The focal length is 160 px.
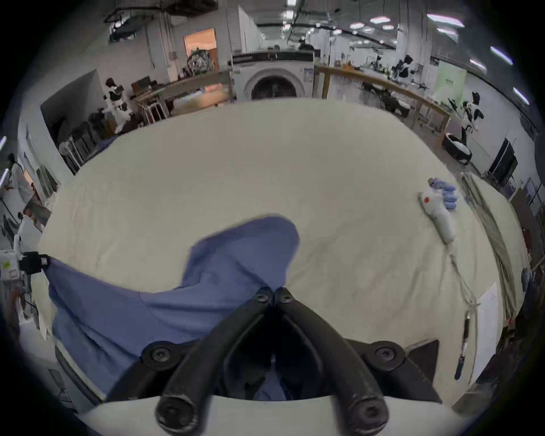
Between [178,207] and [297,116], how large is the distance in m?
0.490

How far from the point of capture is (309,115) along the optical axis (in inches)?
19.94

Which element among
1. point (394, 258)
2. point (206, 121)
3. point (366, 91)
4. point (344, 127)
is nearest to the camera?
point (394, 258)

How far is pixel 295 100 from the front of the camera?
25.30 inches

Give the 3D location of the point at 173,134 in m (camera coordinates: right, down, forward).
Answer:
(-0.389, -0.326, 0.498)

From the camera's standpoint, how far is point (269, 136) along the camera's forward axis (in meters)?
0.408

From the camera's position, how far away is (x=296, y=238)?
233 millimetres

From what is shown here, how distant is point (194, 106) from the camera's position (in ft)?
3.917

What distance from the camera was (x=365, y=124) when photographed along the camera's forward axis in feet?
1.579

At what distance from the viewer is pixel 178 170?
1.138 feet

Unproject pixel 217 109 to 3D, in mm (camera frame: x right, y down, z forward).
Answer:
(-260, -513, 625)

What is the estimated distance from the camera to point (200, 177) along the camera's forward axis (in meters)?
0.324

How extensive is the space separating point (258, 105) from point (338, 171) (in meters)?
0.531

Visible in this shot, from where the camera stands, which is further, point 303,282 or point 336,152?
point 336,152

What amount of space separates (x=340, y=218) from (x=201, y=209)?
9.48 inches

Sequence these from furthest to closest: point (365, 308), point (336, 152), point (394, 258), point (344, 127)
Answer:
1. point (344, 127)
2. point (336, 152)
3. point (394, 258)
4. point (365, 308)

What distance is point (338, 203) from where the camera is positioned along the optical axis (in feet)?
0.871

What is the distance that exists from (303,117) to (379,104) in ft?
14.235

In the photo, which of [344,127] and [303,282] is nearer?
[303,282]

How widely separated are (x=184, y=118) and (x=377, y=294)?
36.90 inches

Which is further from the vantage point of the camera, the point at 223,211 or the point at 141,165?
the point at 141,165

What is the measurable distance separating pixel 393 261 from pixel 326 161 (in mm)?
246

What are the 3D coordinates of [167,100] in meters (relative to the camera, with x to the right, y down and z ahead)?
(-2.162, -2.417, 2.271)
